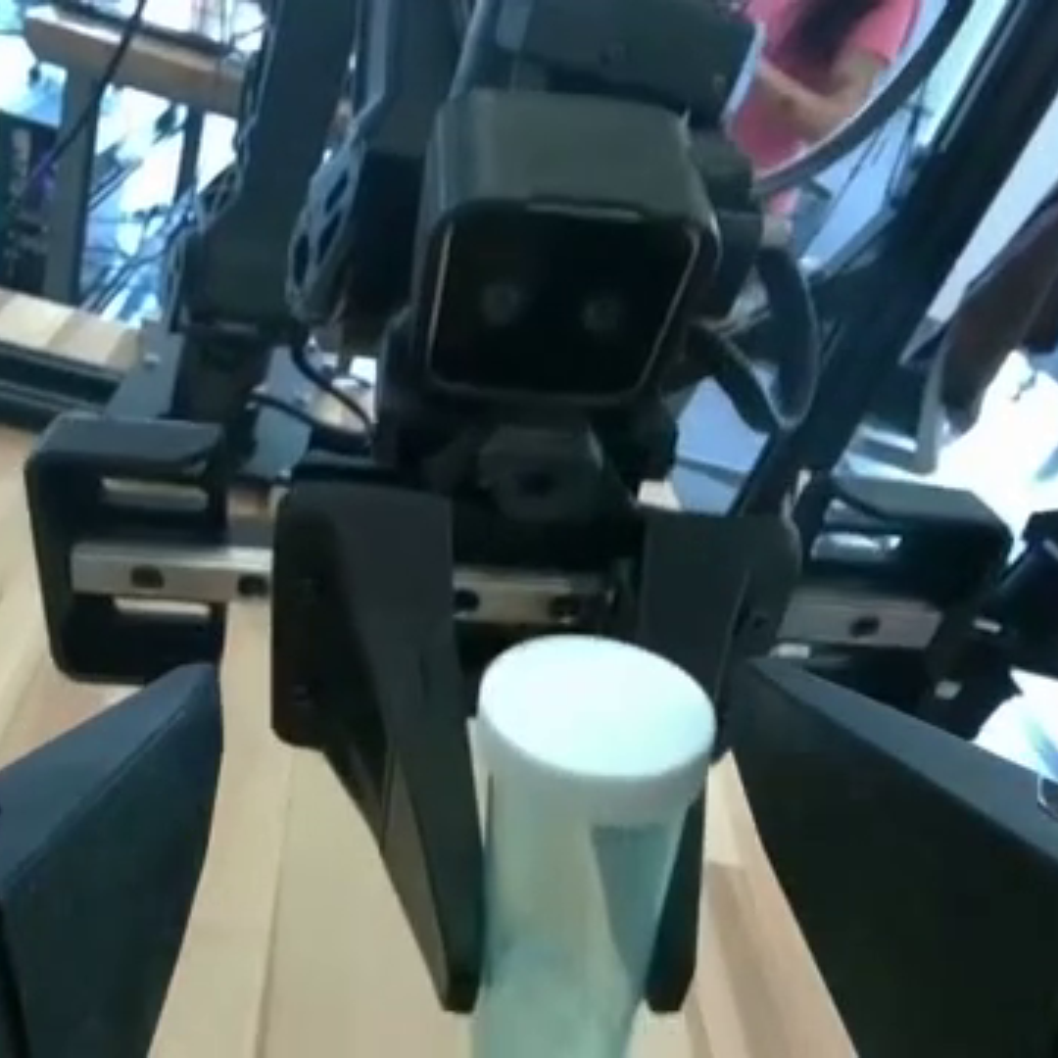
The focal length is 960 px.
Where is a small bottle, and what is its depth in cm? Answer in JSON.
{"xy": [592, 706], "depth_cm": 10.7}
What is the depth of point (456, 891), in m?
0.127
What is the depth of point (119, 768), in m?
0.077
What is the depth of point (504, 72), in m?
0.211
